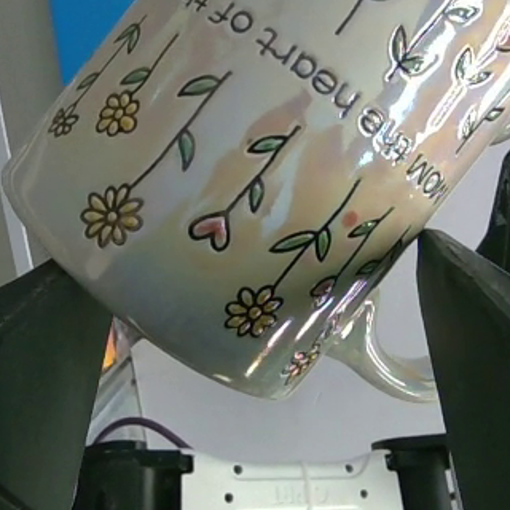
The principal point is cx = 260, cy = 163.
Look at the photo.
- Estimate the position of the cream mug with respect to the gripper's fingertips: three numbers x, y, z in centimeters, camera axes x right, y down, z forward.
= (1.6, -4.3, -4.1)
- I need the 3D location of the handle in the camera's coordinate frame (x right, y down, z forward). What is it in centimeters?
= (3.7, 5.5, 15.8)
